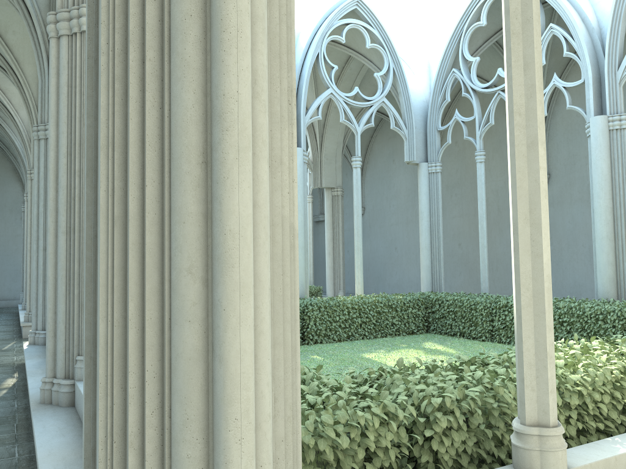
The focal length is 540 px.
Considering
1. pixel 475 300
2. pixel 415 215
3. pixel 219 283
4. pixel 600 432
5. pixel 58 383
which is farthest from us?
pixel 415 215

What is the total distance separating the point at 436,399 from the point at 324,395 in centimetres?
57

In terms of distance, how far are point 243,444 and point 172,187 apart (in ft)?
2.62

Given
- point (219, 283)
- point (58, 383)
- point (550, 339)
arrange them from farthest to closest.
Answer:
point (58, 383), point (550, 339), point (219, 283)

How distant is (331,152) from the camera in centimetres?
1720

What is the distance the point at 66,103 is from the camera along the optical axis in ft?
16.8

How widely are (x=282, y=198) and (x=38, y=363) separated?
6.54 m

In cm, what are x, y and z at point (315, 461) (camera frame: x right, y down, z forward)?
(1, 108, 259)

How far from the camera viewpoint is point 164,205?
1.69 metres

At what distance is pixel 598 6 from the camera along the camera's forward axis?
10191mm

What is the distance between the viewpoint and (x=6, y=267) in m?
23.9

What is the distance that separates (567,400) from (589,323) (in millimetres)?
6017

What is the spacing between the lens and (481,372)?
3144 millimetres

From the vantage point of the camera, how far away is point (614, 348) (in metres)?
4.47

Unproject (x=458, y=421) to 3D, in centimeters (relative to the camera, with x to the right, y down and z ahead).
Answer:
(82, 105, 304)

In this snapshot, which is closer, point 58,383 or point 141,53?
point 141,53

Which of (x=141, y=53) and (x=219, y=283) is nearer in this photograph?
(x=219, y=283)

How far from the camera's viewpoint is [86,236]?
207 centimetres

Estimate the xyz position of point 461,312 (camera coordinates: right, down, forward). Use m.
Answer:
(3.06, 1.60, 11.16)

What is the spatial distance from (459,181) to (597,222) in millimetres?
9274

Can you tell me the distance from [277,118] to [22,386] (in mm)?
7192

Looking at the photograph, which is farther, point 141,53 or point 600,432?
point 600,432

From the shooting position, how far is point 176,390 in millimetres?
1629
